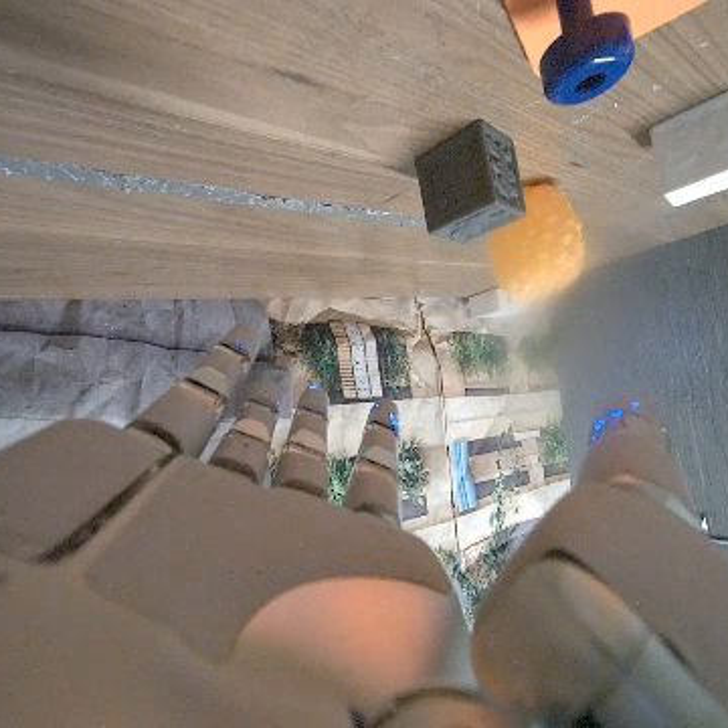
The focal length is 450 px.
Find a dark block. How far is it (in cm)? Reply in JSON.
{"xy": [472, 174], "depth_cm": 29.8}
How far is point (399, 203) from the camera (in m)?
0.398
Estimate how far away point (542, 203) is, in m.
0.403
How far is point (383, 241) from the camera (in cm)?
49.1
